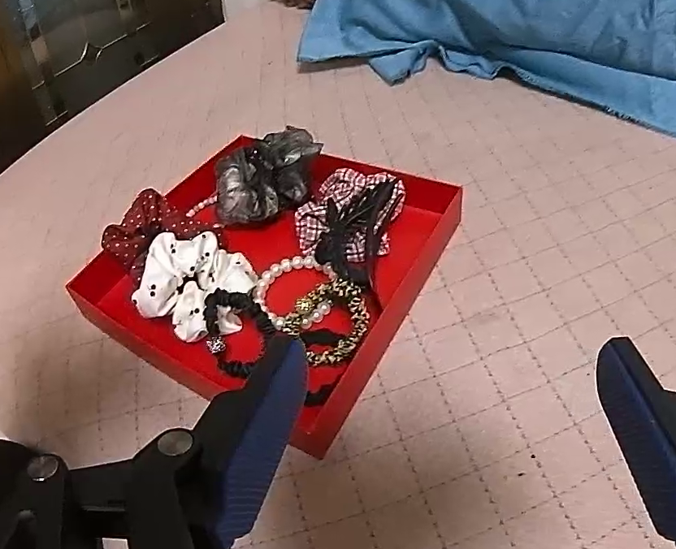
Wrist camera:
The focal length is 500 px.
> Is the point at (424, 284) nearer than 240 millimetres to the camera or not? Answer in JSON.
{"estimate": false}
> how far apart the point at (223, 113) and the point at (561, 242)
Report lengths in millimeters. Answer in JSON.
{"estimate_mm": 441}
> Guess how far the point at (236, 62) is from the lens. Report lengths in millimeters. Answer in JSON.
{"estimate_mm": 716}
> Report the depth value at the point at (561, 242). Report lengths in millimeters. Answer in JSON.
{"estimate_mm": 371}
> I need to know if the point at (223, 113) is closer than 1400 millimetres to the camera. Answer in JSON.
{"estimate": true}
